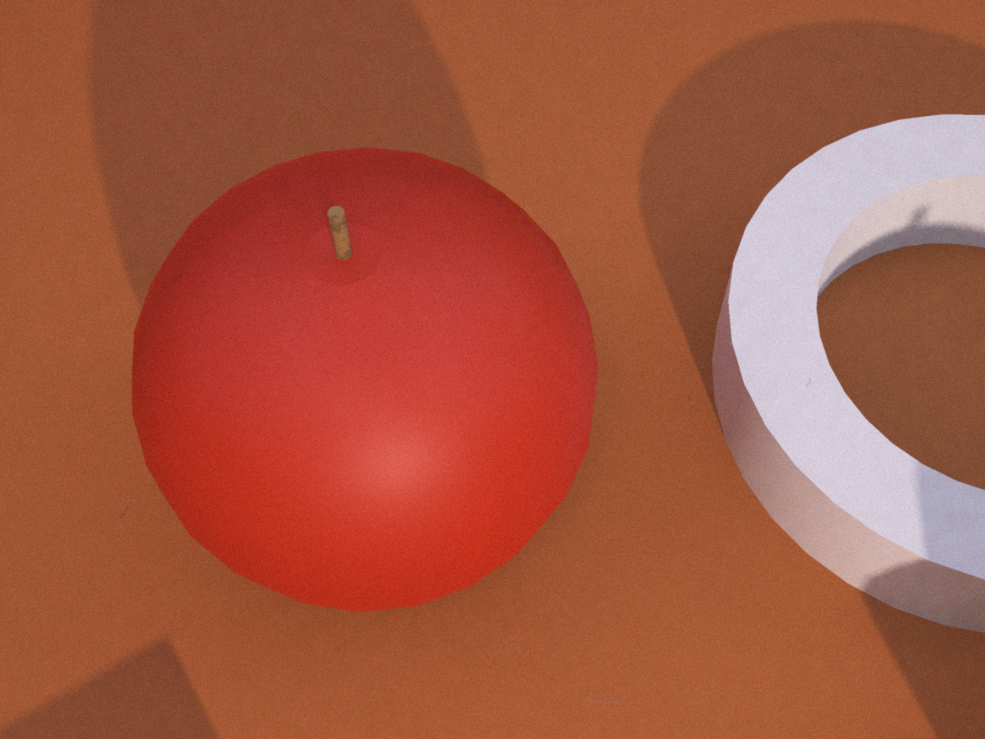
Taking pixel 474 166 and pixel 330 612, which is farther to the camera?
pixel 474 166

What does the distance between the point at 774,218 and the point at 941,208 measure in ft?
0.141

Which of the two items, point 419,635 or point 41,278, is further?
point 41,278

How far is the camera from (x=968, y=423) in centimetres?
26.2

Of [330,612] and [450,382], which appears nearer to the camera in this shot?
[450,382]

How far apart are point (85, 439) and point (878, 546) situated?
0.162 meters

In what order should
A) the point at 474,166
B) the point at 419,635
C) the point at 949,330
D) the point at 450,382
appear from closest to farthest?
the point at 450,382, the point at 419,635, the point at 949,330, the point at 474,166

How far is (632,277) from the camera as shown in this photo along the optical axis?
0.926 ft

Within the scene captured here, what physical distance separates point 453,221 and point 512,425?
0.112 ft

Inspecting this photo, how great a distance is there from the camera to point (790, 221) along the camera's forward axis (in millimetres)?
260

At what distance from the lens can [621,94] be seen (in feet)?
1.020

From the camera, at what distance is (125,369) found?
0.271m

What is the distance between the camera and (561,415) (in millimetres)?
202

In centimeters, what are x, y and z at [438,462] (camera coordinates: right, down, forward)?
(-0.8, 1.4, 18.9)

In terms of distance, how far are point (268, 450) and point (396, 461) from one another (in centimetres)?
1.9

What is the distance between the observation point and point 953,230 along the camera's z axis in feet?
0.923

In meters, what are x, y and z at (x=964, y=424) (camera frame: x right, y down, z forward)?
(0.099, 0.012, 0.262)

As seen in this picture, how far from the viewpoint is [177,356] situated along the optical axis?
19.5cm

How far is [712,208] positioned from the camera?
29.2 centimetres

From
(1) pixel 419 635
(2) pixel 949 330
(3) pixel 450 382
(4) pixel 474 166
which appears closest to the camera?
(3) pixel 450 382

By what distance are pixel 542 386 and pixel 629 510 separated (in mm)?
64

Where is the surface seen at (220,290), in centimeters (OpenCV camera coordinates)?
(-4.2, -1.2, 19.4)

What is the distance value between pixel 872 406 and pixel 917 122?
6.4 centimetres
